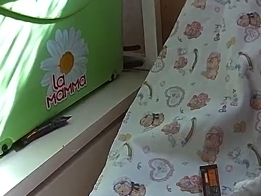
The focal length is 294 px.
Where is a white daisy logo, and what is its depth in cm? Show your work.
Pixel: (66, 61)
Endpoints: (64, 30), (64, 98)
Size in the image = 98 - 30 = 68 px
Physical size ≈ 10.9 cm
Distance = focal length * physical size / size in the image = 294 * 10.9 / 68 = 47.1 cm
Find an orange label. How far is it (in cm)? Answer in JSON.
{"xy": [211, 178], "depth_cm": 32.9}
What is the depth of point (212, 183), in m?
0.32
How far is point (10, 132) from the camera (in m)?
0.39
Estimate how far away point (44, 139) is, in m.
0.43
